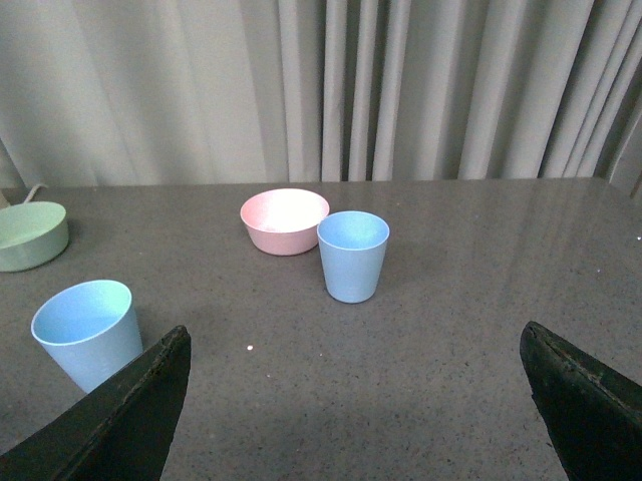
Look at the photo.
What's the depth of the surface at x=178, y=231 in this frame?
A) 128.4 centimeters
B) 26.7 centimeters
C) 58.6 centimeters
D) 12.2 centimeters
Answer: C
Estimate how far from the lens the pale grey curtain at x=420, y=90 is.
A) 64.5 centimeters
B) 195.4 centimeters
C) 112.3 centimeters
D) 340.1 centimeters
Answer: A
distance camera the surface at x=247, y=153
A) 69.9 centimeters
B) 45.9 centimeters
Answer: A
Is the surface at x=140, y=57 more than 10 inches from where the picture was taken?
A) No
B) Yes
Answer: B
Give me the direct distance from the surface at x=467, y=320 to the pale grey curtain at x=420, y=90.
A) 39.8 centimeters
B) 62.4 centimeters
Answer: A
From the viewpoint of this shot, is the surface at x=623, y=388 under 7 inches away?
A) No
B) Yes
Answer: B
